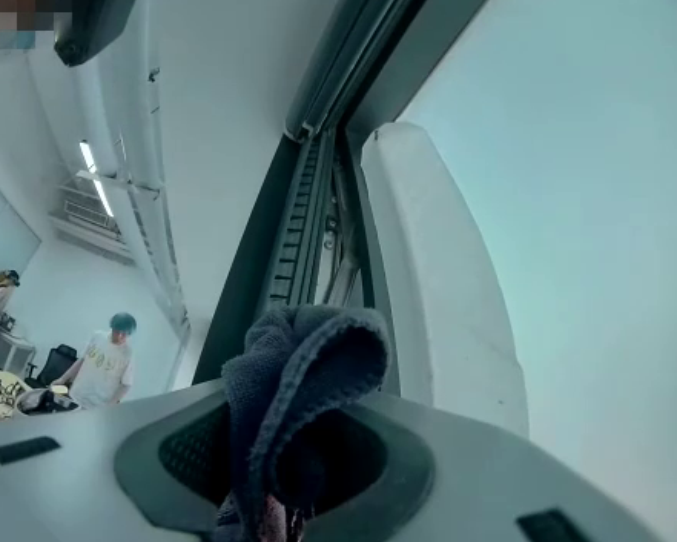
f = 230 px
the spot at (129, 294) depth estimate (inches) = 100.5
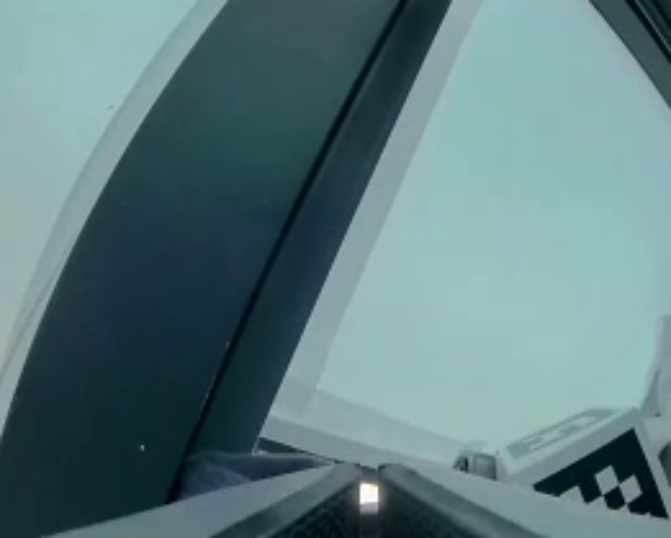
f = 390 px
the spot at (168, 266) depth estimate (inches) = 6.5
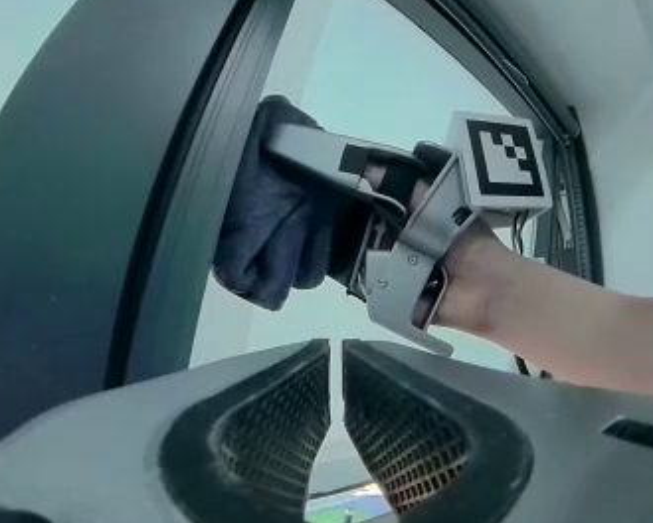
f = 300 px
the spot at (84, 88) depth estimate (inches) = 4.0
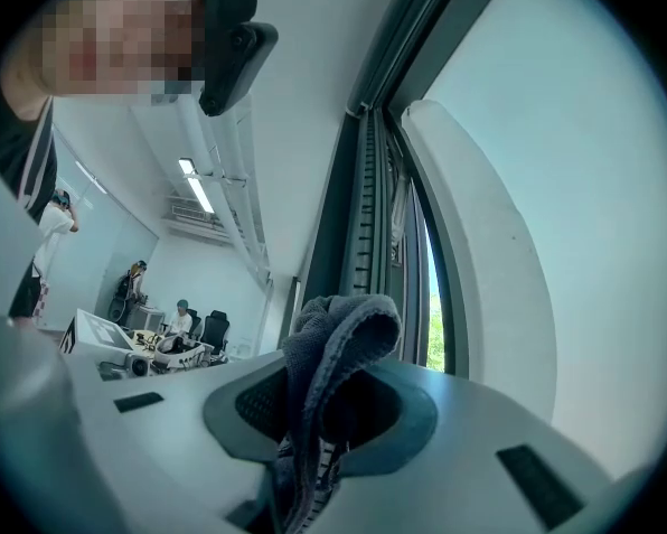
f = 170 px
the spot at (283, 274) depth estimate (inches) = 71.9
